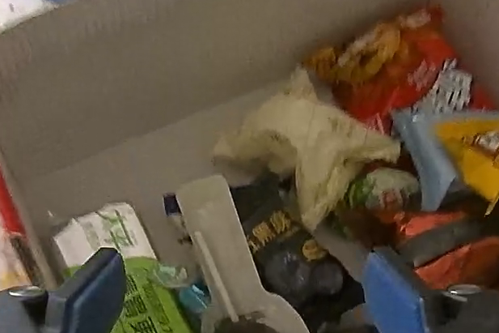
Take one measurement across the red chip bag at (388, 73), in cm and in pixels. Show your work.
Physical size: about 4.9 cm
Opposite edges: (369, 30), (404, 107)
Size in pixels = sqrt((404 - 369)^2 + (107 - 30)^2) = 85 px
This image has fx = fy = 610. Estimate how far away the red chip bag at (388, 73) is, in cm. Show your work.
Distance from the camera = focal length * physical size / size in pixels = 610 * 4.9 / 85 = 35.2 cm
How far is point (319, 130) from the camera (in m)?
0.292
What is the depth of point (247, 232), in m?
0.259
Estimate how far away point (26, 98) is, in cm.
26.7
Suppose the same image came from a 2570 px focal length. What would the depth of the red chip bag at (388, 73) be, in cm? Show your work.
Distance from the camera = focal length * physical size / size in pixels = 2570 * 4.9 / 85 = 148.2 cm
